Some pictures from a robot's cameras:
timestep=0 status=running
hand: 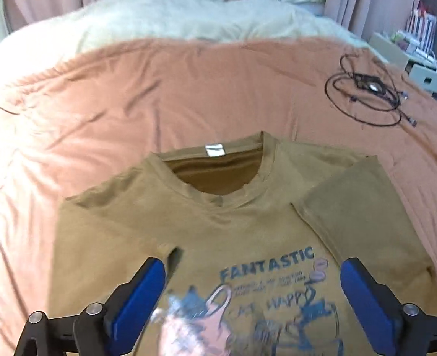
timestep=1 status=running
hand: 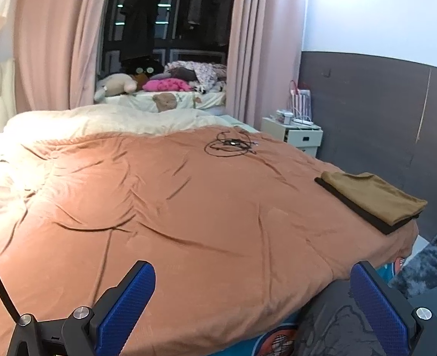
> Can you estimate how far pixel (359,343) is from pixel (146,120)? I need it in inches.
56.2 inches
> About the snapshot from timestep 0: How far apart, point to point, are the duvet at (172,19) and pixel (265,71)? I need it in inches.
14.7 inches
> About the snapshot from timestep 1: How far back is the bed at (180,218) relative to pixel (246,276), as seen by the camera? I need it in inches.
6.8 inches
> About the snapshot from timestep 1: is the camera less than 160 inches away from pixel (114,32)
yes
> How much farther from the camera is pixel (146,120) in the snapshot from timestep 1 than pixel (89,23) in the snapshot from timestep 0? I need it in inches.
33.3 inches
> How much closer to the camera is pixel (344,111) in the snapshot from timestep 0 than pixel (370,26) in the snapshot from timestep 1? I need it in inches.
31.1 inches
